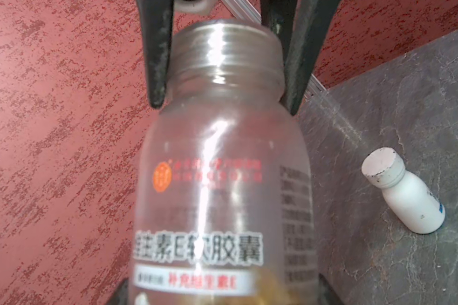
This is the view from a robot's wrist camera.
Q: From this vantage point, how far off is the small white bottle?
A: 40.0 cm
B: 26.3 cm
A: B
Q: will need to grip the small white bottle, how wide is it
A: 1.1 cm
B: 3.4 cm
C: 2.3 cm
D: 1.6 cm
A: B
